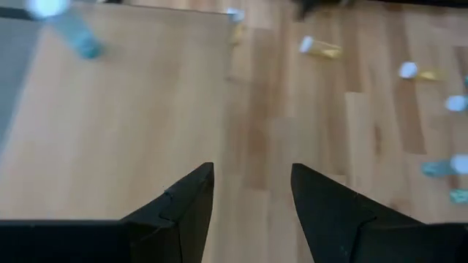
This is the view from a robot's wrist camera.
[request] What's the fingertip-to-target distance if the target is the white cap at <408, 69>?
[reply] Estimated at 42.7 cm.
